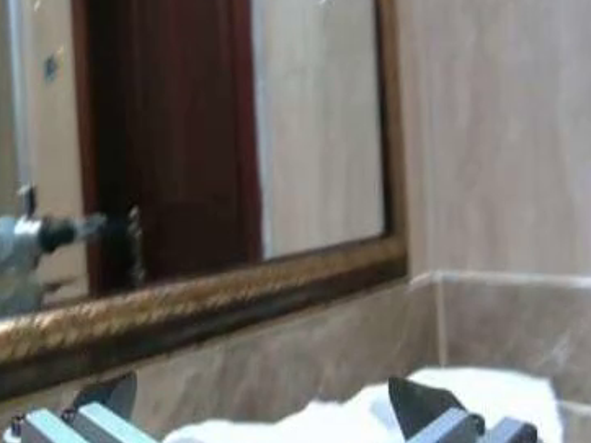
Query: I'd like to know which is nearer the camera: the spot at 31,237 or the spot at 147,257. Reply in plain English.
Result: The spot at 31,237 is nearer the lens.
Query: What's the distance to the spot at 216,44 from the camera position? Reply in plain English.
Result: It's about 129 cm away.
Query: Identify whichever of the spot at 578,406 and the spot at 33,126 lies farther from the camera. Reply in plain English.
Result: Probably the spot at 33,126.
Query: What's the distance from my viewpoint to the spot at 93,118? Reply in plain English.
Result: 151 cm, roughly.
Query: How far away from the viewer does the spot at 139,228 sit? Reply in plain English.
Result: 156 cm from the camera.
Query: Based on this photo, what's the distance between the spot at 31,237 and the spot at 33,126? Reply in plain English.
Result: I'd say 84 cm.
